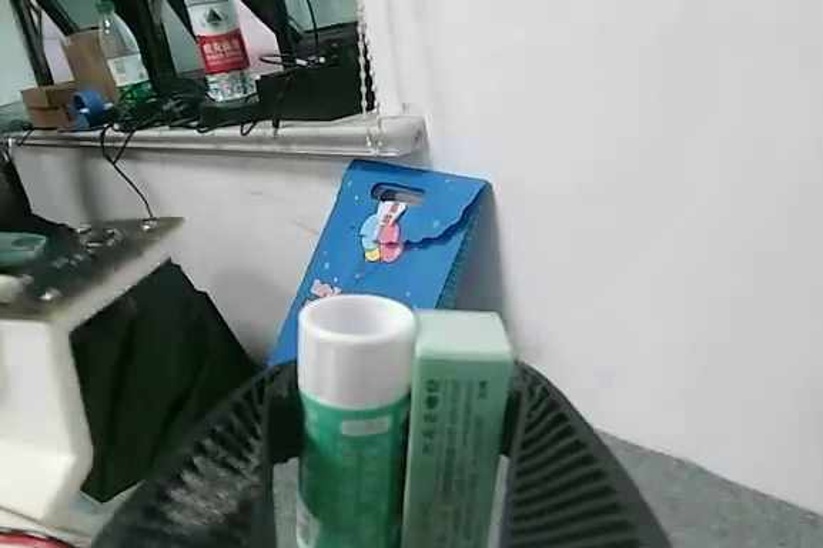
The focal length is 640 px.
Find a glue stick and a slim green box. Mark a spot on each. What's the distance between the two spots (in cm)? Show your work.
Glue stick: at (353, 464), depth ≈ 11.5 cm
Slim green box: at (452, 453), depth ≈ 11.7 cm
Offset in the image plane ≈ 1.8 cm
Depth offset = 11.7 − 11.5 = 0.2 cm
Total distance = √(offset in the image plane² + depth offset²) = √(1.8² + 0.2²) = 1.8 cm
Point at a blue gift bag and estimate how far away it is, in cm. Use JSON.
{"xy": [382, 253], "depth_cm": 59.7}
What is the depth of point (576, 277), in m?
0.519
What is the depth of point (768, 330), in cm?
42.0
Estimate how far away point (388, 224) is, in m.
0.603
